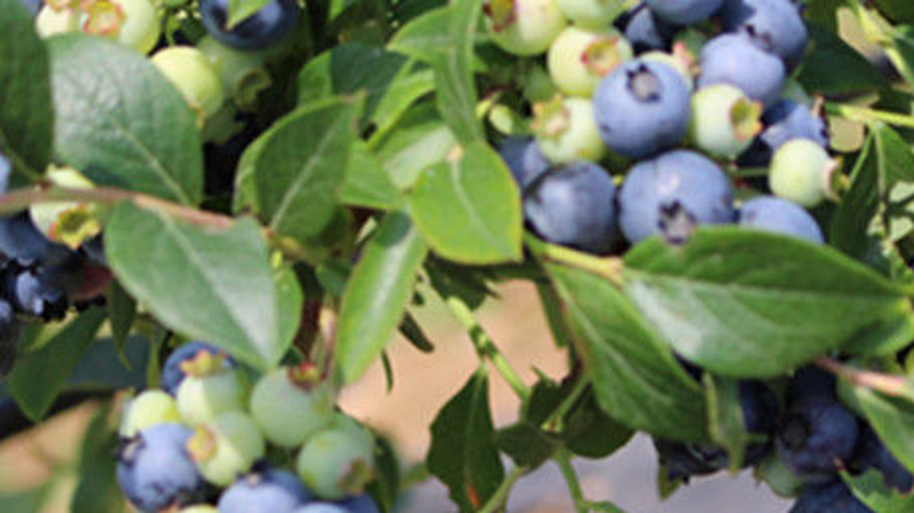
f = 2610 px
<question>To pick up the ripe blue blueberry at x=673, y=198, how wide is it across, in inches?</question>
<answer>0.6 in</answer>
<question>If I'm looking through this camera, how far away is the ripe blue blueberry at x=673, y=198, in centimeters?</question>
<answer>35.0 cm</answer>
